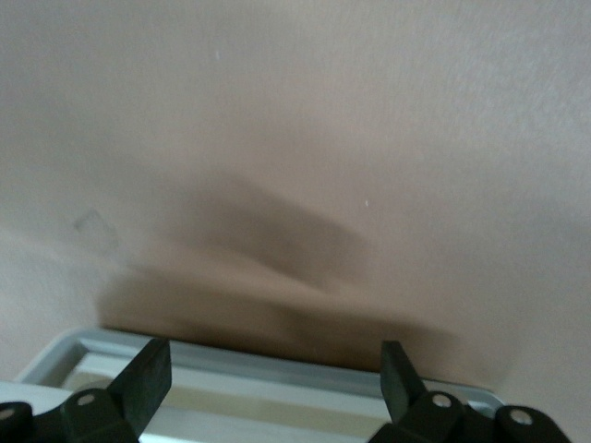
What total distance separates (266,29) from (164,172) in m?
0.08

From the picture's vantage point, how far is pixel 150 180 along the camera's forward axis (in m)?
0.18

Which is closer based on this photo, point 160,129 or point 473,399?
point 160,129

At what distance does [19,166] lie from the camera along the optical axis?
18.9cm

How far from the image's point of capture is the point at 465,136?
0.16 meters

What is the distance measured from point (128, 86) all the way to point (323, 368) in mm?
193

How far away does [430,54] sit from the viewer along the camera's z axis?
14.5 cm

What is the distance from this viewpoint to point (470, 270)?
0.620 feet

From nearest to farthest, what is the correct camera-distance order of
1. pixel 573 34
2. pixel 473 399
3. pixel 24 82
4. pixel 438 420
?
pixel 438 420 < pixel 573 34 < pixel 24 82 < pixel 473 399

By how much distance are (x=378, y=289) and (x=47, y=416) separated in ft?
0.51

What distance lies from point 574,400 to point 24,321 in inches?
14.33

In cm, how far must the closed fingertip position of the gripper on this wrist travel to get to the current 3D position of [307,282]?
5.2

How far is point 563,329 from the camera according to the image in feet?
0.66

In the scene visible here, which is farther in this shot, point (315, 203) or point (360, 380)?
point (360, 380)

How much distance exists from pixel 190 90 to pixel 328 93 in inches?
2.45

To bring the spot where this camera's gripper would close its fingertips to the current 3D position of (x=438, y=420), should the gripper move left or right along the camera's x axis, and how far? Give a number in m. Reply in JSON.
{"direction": "right", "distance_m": 0.048}

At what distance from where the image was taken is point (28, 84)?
168 millimetres

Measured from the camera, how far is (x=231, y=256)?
0.659 ft

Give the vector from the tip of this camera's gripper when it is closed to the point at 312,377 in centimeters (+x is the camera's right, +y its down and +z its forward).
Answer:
(1.9, 3.1, 5.5)

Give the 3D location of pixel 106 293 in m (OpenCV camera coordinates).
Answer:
(-0.120, 0.042, 0.223)

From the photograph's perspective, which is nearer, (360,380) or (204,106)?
(204,106)

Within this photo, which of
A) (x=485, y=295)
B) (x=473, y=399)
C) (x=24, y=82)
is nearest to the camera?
(x=24, y=82)

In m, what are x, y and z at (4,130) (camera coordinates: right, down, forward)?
(-0.149, -0.048, 0.180)

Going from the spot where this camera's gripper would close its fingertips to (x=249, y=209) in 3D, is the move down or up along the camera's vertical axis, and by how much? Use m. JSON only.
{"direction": "up", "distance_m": 0.070}

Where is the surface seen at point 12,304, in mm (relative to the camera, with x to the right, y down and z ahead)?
(-190, 52, 236)

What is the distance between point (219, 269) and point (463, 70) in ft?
0.51

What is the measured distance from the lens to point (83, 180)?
189mm
